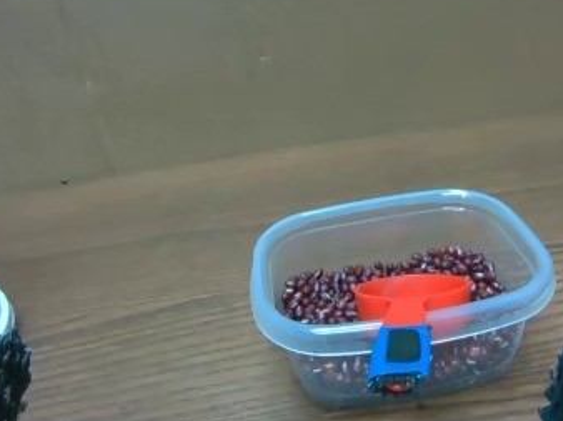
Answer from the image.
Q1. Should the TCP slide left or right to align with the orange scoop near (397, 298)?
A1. Right!

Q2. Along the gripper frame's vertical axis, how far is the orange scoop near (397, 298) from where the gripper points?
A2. Shift 10.5 cm down.

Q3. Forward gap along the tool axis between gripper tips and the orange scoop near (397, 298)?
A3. The orange scoop near (397, 298): 15.1 cm.

